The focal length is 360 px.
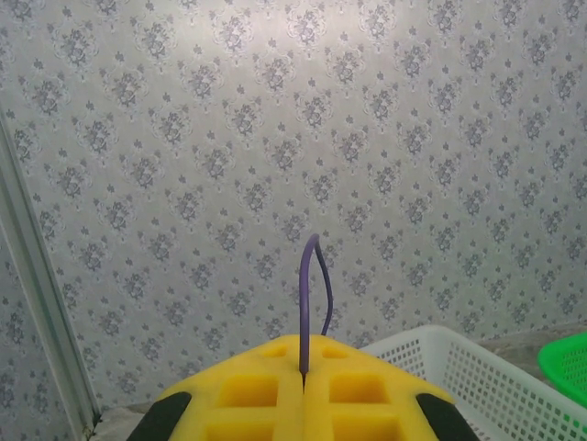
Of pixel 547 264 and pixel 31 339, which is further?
pixel 547 264

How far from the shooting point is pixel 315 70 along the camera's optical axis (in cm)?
58.0

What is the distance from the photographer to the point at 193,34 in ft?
1.782

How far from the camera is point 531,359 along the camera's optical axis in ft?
2.211

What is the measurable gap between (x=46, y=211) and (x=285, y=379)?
65.5 cm

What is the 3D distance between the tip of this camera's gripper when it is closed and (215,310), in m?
0.606

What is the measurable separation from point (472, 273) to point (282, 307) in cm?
38.6

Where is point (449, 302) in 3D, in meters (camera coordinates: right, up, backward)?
(0.309, -0.166, -0.730)

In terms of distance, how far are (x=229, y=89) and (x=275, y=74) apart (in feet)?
0.252

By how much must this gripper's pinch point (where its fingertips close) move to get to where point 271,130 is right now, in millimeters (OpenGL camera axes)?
(-44, 185, -502)

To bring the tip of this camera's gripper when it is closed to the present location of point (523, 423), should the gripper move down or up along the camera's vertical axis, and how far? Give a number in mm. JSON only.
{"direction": "down", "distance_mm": 243}

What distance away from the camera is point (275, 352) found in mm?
81

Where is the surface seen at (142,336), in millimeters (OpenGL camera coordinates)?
(-286, -213, -659)

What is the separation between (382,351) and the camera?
0.592 metres

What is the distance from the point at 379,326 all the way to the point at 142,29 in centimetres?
66.2

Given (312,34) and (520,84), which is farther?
(520,84)

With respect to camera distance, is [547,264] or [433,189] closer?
[433,189]

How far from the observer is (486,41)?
0.605m

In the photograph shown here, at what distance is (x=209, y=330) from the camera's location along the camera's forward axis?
673 mm

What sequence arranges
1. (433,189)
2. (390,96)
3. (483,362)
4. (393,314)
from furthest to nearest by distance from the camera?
1. (393,314)
2. (433,189)
3. (390,96)
4. (483,362)

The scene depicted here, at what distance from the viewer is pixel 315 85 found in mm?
587

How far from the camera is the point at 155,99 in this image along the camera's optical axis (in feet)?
1.834

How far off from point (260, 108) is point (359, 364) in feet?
1.828

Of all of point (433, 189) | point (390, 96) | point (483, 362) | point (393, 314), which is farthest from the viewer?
point (393, 314)

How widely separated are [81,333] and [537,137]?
90.9cm

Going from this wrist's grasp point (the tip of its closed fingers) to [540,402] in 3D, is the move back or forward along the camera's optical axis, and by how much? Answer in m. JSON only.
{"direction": "forward", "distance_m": 0.379}

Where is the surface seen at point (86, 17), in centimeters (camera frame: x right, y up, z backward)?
(-30.8, 29.6, -51.9)
